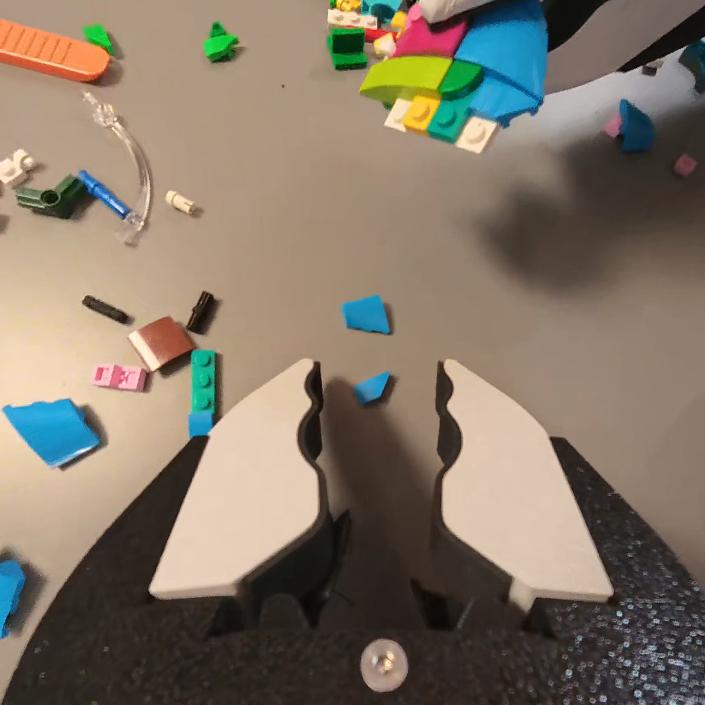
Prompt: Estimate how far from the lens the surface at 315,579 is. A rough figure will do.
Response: approx. 0.07 m

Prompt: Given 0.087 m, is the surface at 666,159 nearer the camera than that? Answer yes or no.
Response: no

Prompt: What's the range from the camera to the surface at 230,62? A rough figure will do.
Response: approx. 0.20 m

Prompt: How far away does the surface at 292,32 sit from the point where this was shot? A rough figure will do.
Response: approx. 0.21 m

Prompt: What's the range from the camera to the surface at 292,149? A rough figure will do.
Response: approx. 0.19 m

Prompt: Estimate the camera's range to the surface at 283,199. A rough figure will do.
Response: approx. 0.18 m

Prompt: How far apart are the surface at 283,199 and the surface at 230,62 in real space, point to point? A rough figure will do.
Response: approx. 0.07 m

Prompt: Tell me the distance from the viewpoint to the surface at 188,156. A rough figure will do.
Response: approx. 0.18 m

